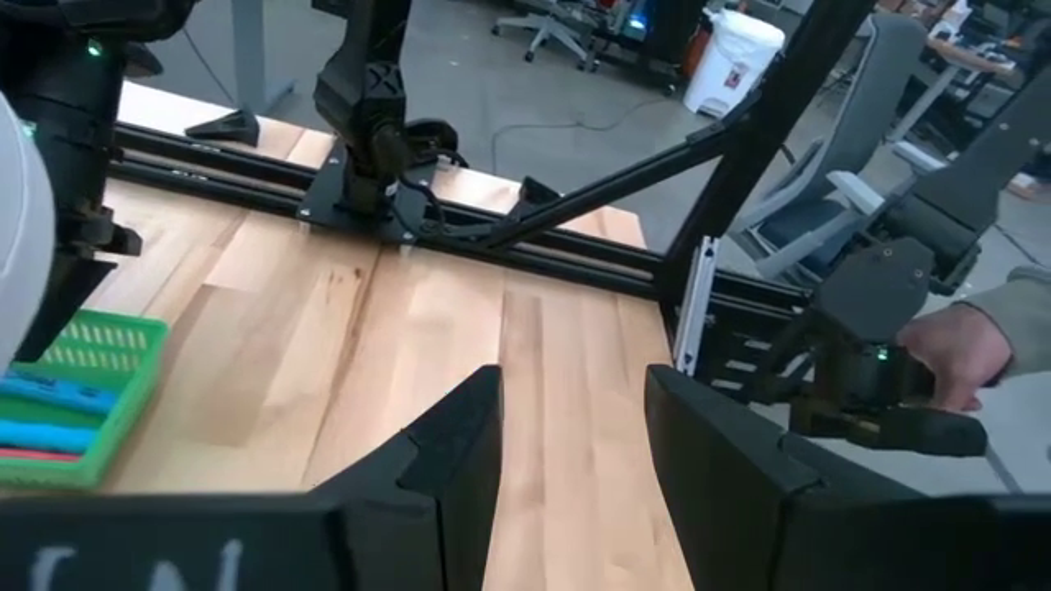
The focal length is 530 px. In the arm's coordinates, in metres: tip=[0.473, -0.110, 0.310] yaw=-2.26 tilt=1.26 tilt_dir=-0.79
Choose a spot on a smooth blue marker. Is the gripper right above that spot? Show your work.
Smooth blue marker: at (30, 435)
Spot straight below the gripper: below the image
Error right in the image ≈ -0.254 m
Error up in the image ≈ 0.130 m
Image right, in the arm's axes = (cos(yaw), sin(yaw)) = (cos(-2.26), sin(-2.26)) = (-0.636, -0.772)
Image up, in the arm's axes = (-sin(yaw), cos(yaw)) = (0.772, -0.636)
Move = error right × image right + error up × image up = -0.254 × (-0.636, -0.772) + 0.130 × (0.772, -0.636) = (0.262, 0.113) m
New position = tip + move = (0.473, -0.110) + (0.262, 0.113) = (0.735, 0.003) m
Length of the move = √(0.262² + 0.113²) = 0.285 m
Lined up (within 0.02 m)? 0.285 ≥ 0.02, so no
